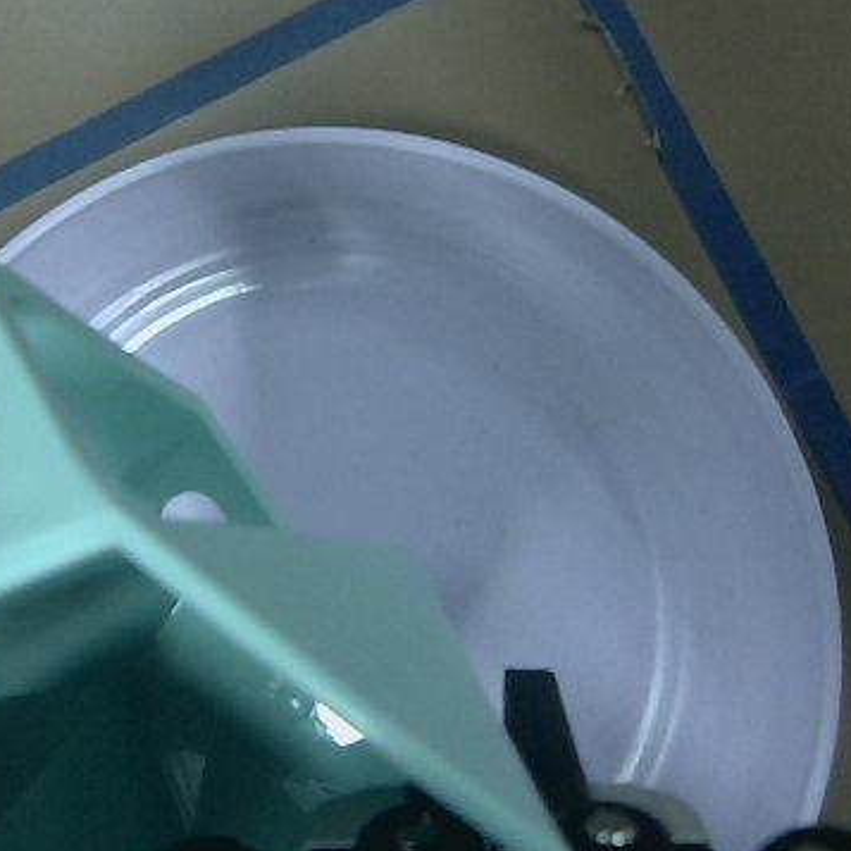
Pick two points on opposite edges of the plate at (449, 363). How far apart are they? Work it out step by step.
Physical size ≈ 16.5 cm
Edge pixels: (193, 148), (838, 704)
Apparent size = √((838 - 193)² + (704 - 148)²) = 852 px
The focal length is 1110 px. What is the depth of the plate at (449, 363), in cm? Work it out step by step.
Distance = focal length × physical size / apparent size = 1110 × 16.5 / 852 = 21.5 cm
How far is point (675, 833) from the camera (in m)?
0.123
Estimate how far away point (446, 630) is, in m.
0.152
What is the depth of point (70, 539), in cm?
9.5
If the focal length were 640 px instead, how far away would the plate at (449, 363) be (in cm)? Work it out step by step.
Distance = focal length × physical size / apparent size = 640 × 16.5 / 852 = 12.4 cm
